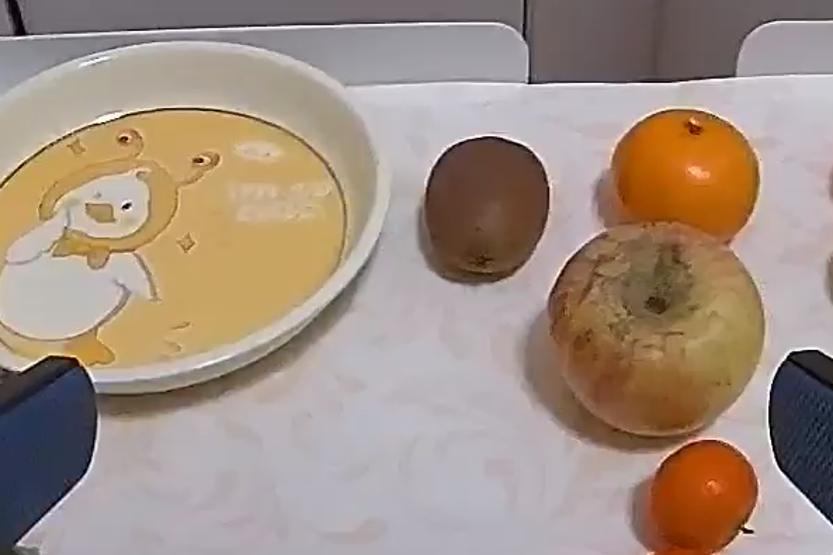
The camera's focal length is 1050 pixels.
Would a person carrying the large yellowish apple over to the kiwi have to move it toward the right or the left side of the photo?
left
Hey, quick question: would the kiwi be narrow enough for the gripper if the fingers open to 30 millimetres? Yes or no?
no
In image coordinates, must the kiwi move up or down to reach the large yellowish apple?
down
